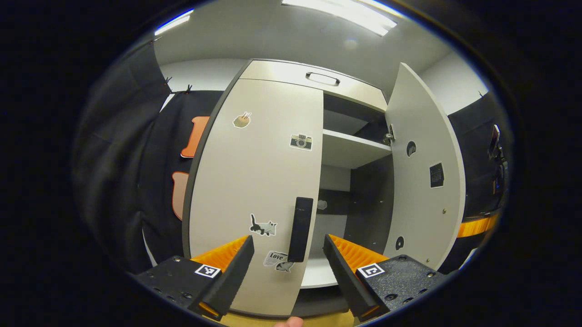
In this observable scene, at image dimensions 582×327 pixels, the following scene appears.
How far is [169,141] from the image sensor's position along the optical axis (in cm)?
61.2

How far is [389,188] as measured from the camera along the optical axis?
1.160 feet

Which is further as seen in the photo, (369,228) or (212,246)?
(369,228)

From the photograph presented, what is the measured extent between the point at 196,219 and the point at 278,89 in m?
0.399

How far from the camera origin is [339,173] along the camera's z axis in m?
0.650

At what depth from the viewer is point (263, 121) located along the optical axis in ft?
0.991

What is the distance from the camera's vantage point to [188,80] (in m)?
0.989

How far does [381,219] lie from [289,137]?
38.6cm

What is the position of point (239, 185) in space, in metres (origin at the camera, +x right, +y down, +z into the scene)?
(-0.094, 0.041, 0.258)

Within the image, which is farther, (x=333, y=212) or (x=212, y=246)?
(x=333, y=212)

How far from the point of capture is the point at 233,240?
9.00 inches

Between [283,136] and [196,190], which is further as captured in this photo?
[283,136]

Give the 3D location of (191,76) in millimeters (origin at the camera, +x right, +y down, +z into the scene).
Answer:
(-1075, -1099, 1009)

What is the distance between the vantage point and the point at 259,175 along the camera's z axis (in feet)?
0.883

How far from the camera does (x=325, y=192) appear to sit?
2.008 feet

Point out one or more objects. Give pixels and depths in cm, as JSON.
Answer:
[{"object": "dark vertical handle", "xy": [300, 229], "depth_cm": 22.6}, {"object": "shelf", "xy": [350, 148], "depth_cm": 38.4}]

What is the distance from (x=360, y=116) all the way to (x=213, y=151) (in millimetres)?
481

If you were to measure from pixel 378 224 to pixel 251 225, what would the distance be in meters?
0.379
